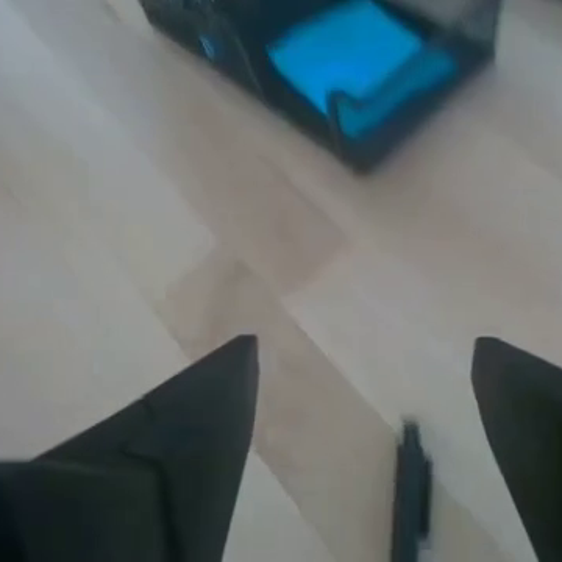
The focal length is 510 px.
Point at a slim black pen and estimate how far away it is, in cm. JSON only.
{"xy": [411, 484], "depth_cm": 19.0}
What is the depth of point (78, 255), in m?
0.267
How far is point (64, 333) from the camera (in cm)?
24.8
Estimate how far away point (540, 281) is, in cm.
22.1
